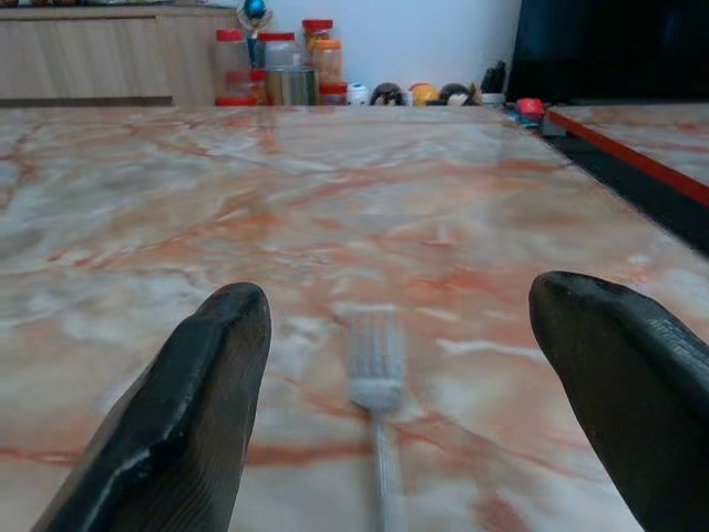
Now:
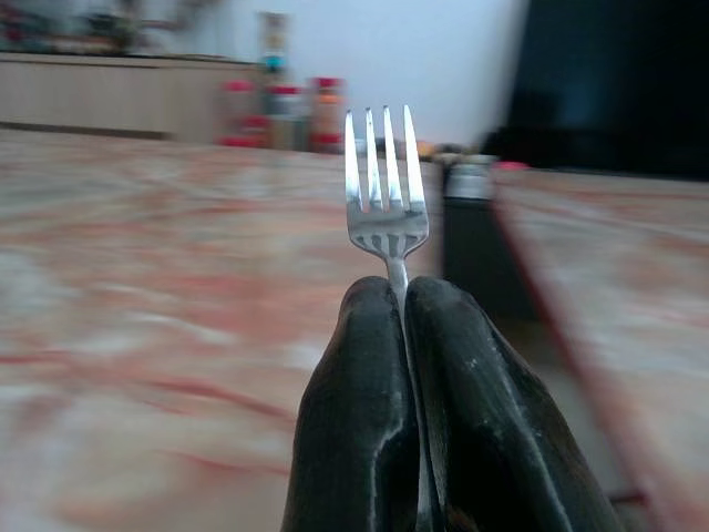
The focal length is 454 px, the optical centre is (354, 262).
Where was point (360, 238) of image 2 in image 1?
moved
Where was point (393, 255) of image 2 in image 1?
moved
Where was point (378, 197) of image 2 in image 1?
moved
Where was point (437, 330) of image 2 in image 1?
on the gripper
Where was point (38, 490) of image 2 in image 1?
out of view
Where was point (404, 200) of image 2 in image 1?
moved
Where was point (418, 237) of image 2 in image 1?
moved
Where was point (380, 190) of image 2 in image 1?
moved
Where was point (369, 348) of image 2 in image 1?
on the gripper
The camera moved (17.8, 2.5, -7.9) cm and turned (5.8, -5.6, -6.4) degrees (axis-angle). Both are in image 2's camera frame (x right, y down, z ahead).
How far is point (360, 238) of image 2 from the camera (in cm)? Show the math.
Same point in image 1: it moved, so can't triangulate
Estimated depth ≈ 12.6 cm
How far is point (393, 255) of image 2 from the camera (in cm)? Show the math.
Same point in image 1: it moved, so can't triangulate
Estimated depth ≈ 12.0 cm
